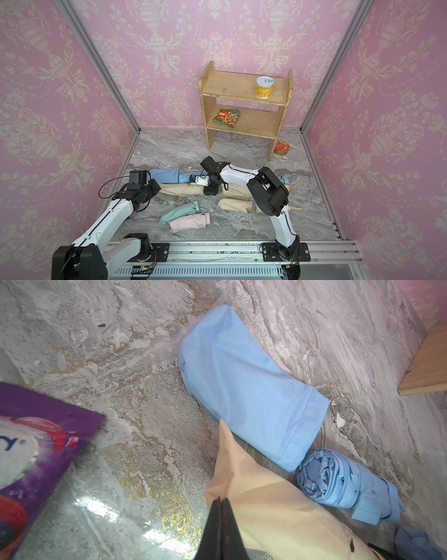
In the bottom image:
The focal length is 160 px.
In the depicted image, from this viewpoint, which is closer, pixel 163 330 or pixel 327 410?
pixel 163 330

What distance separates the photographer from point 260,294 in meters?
0.190

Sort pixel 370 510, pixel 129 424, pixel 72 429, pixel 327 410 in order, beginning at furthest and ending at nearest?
1. pixel 327 410
2. pixel 370 510
3. pixel 129 424
4. pixel 72 429

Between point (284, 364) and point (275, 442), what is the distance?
0.095 metres

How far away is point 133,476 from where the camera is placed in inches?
5.26

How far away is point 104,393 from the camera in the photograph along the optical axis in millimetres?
130

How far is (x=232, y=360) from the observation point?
150mm

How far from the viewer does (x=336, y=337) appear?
23.4 cm

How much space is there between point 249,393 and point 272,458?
0.237 ft

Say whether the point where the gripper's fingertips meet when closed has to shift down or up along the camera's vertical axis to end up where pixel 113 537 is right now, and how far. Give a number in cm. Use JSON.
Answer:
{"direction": "down", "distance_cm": 4.0}

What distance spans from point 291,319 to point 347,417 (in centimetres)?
15.6

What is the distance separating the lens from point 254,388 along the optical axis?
158 mm

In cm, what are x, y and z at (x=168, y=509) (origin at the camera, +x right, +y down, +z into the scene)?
(-4.9, 7.7, 14.2)

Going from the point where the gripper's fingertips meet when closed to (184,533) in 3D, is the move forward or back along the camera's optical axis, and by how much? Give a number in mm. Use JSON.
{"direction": "forward", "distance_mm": 50}

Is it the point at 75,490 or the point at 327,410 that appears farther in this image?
the point at 327,410

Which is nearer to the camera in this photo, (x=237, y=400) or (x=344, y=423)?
(x=237, y=400)

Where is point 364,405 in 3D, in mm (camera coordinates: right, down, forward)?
(225, -17, 248)

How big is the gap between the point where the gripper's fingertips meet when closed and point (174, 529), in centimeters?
7.8

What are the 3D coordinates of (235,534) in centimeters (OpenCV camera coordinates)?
(0.6, 4.7, 6.8)

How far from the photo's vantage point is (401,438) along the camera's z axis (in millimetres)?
280

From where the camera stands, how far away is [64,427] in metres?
0.108

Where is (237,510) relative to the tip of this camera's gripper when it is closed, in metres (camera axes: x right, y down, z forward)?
(0.011, 0.009, 0.012)

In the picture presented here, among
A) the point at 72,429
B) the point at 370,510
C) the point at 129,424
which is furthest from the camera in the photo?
the point at 370,510

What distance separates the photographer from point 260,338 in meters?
0.187

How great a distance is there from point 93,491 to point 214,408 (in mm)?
116

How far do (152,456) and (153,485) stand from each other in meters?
0.024
